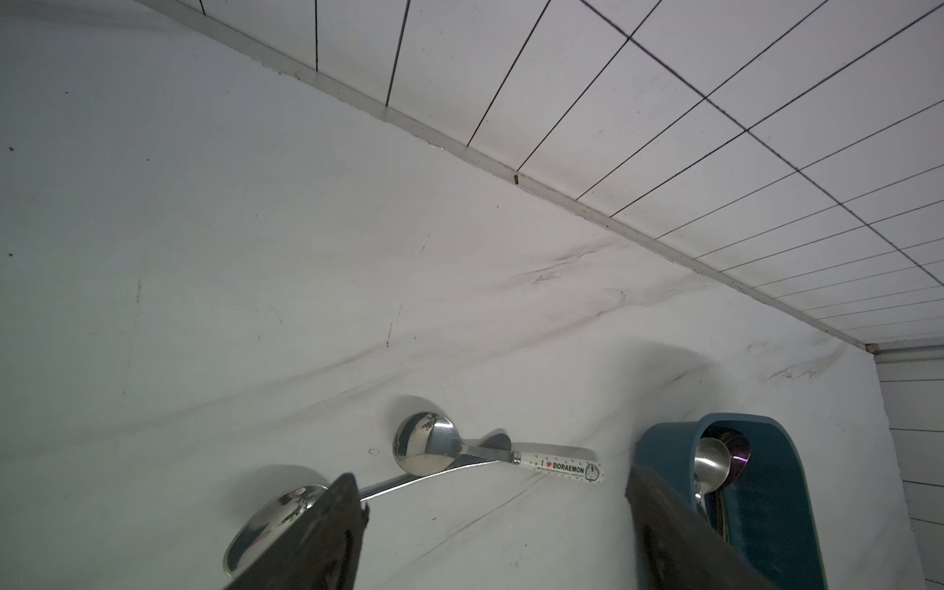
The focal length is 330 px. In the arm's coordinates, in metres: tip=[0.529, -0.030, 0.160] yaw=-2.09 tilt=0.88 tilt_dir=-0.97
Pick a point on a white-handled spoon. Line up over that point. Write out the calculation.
White-handled spoon: pixel (427, 449)
Spot straight below the gripper: (388, 440)
Offset right in the picture ≈ 0.025 m
Offset up in the picture ≈ -0.006 m
Picture right, in the arm's axes = (cos(yaw), sin(yaw)) = (cos(-2.09), sin(-2.09)) = (-0.496, -0.868)
Picture up, in the arm's axes = (-sin(yaw), cos(yaw)) = (0.868, -0.496)
Move = offset right · picture right + offset up · picture up = 0.025 · (-0.496, -0.868) + (-0.006) · (0.868, -0.496) = (-0.018, -0.019) m
Target = tip + move = (0.529, -0.030) + (-0.018, -0.019) = (0.511, -0.049) m
Distance to move = √((-0.018)² + (-0.019)²) = 0.026 m
Lined up before moving (within 0.02 m)? 0.026 ≥ 0.02, so no
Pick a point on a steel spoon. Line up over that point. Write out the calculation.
Steel spoon: pixel (276, 520)
Spot straight below the gripper: (388, 440)
Offset right in the picture ≈ -0.057 m
Offset up in the picture ≈ -0.033 m
Picture right, in the arm's axes = (cos(yaw), sin(yaw)) = (cos(-2.09), sin(-2.09)) = (-0.496, -0.868)
Picture up, in the arm's axes = (-sin(yaw), cos(yaw)) = (0.868, -0.496)
Move = offset right · picture right + offset up · picture up = -0.057 · (-0.496, -0.868) + (-0.033) · (0.868, -0.496) = (0.000, 0.066) m
Target = tip + move = (0.529, -0.030) + (0.000, 0.066) = (0.529, 0.036) m
Distance to move = √(0.000² + 0.066²) = 0.066 m
Lined up before moving (within 0.02 m)? 0.066 ≥ 0.02, so no
